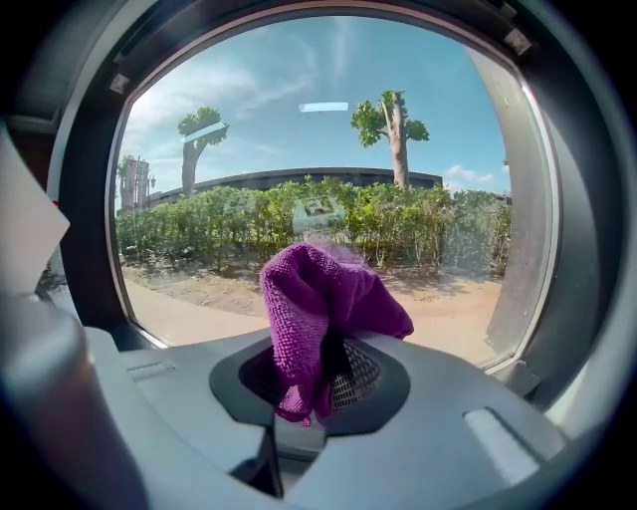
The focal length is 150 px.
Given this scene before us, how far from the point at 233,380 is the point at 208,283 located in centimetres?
121.5

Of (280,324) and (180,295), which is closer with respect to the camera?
(280,324)

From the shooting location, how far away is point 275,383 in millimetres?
64

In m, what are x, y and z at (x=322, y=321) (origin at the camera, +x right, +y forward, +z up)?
(0.003, 0.077, -0.038)

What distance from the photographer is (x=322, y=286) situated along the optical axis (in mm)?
84

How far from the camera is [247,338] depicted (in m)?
0.070

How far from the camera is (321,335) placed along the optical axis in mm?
74

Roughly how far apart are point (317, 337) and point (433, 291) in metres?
1.079

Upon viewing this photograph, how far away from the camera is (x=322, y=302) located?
8.2cm

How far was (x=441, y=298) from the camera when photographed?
2.343ft

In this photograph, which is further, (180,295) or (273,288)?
(180,295)

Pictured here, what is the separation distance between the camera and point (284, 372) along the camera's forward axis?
0.204 ft

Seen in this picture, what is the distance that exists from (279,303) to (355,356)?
1.94 inches

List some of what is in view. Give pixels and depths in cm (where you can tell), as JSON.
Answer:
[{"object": "cloth", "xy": [319, 298], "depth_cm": 8.1}, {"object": "glass", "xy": [327, 149]}]

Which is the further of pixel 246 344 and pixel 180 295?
pixel 180 295

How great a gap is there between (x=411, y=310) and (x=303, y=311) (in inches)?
30.81

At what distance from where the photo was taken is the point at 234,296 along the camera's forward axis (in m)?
0.803

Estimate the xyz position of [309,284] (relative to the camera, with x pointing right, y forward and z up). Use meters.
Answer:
(-0.004, 0.084, -0.019)
